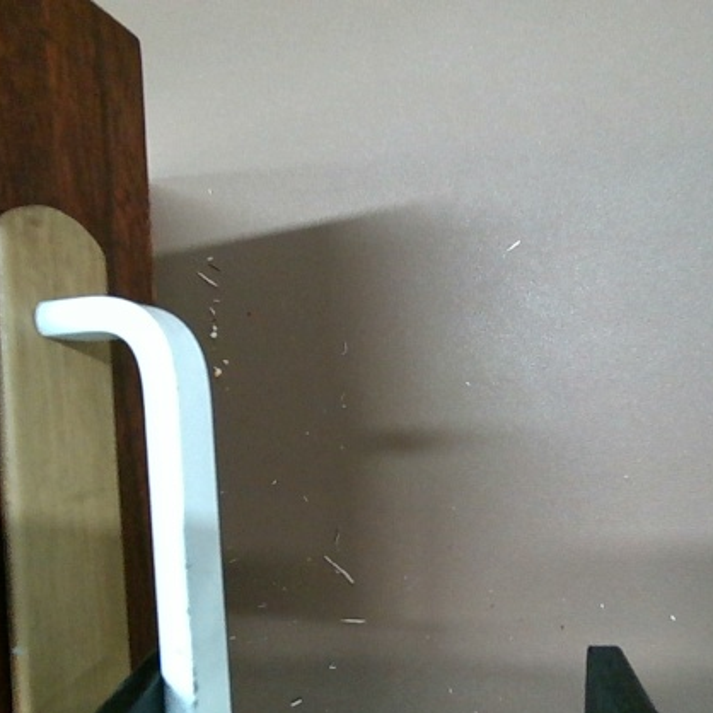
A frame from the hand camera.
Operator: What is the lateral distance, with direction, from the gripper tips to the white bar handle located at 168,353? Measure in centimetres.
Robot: 4.0 centimetres to the left.
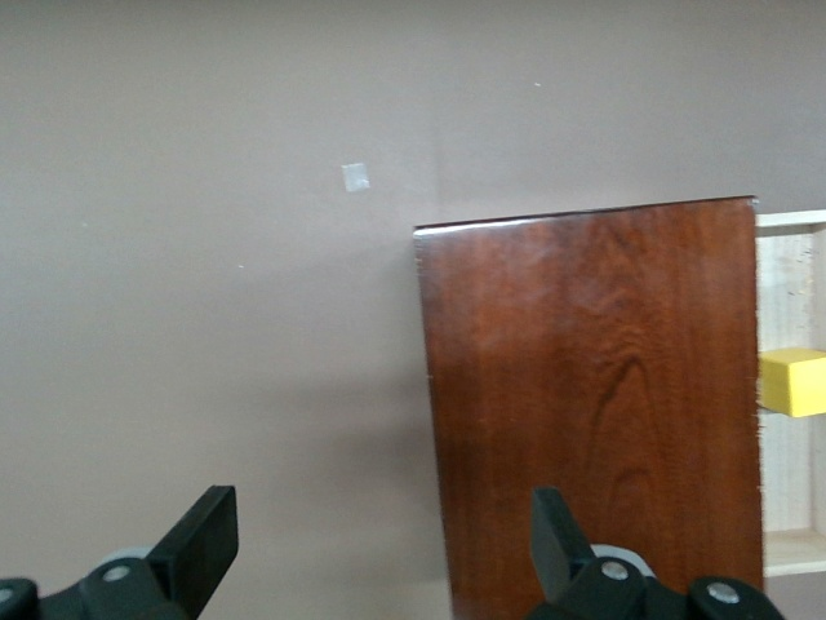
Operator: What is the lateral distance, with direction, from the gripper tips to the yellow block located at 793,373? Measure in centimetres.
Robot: 33.4 centimetres to the right.
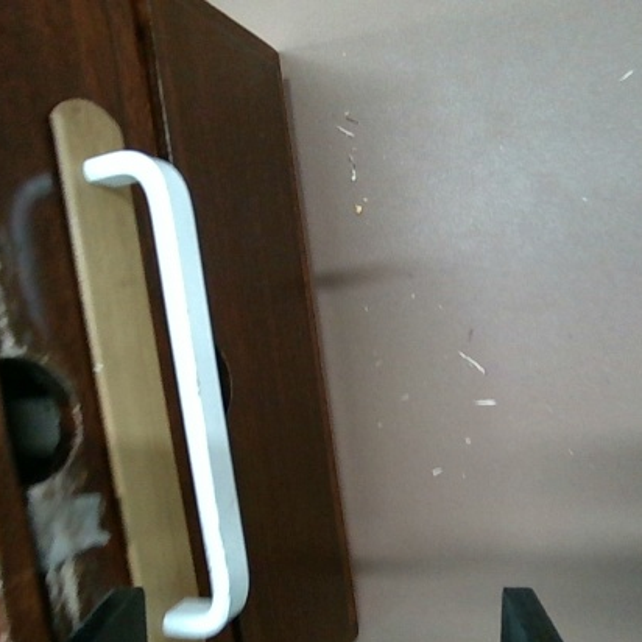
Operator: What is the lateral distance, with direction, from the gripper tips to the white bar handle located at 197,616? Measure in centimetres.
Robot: 4.5 centimetres to the left.
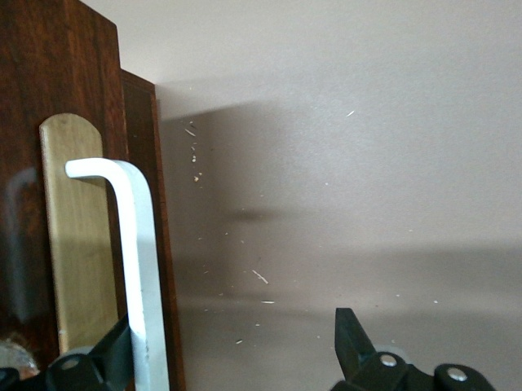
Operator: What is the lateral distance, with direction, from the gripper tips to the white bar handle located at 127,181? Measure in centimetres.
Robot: 4.3 centimetres to the left.
